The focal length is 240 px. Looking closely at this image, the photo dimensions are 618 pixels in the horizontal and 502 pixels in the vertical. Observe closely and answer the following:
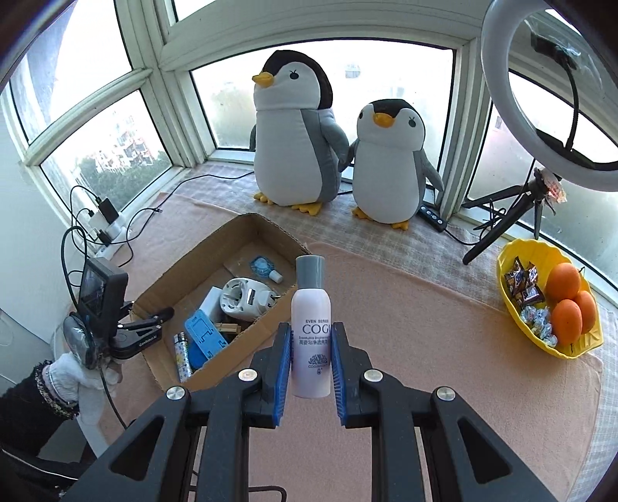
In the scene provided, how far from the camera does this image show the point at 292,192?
432 millimetres

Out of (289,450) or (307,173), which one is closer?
(289,450)

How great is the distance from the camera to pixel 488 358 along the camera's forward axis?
0.816 feet

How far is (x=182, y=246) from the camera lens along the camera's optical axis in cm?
44.6

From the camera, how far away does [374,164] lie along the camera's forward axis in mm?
332

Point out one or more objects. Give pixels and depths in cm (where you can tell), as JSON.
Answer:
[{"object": "cardboard box", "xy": [182, 267], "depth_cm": 34.1}, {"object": "tripod", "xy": [535, 187]}, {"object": "white COGI bottle", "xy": [311, 332], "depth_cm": 11.1}]

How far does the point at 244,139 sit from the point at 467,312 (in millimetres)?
671

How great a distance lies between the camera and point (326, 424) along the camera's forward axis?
0.241 meters

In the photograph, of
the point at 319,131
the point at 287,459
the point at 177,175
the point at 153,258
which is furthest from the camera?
the point at 177,175

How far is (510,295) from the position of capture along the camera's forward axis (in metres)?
0.271

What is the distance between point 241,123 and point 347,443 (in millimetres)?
717

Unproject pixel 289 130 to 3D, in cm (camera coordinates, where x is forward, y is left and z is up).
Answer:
(34.3, 3.5, 22.5)

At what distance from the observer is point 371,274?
354 mm

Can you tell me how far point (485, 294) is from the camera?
30.7cm

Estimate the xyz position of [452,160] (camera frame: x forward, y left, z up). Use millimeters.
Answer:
(323, -240, 183)

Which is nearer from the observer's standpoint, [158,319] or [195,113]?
[158,319]

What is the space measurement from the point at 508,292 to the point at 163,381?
0.503 metres

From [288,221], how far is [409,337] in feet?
0.968
